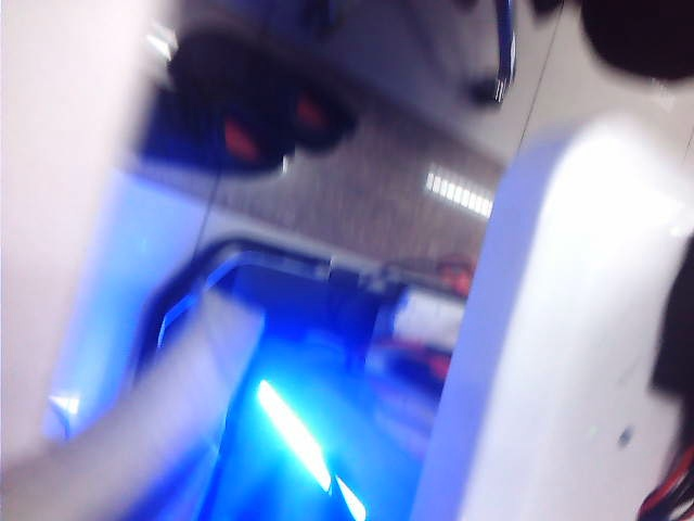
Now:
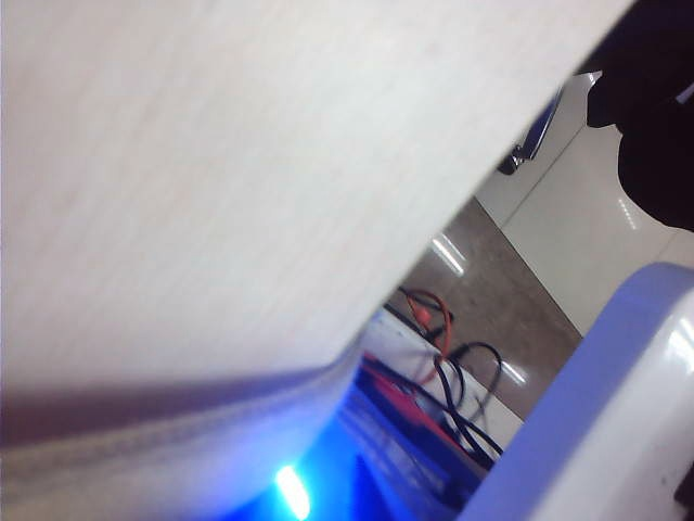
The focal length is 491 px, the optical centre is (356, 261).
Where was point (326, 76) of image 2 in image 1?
out of view
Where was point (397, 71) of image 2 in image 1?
out of view
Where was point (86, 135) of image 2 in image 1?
out of view
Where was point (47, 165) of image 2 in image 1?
out of view
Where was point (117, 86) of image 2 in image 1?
out of view
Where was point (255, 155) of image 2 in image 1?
out of view
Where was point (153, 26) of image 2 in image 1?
out of view
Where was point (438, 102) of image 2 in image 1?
out of view
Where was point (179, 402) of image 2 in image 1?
out of view
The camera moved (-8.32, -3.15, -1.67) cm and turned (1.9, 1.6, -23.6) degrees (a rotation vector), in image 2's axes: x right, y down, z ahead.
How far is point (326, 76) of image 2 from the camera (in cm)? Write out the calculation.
In image 1: out of view, so can't triangulate
Depth ≈ 6.6 cm
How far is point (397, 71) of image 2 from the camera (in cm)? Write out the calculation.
In image 1: out of view, so can't triangulate
Depth ≈ 7.0 cm
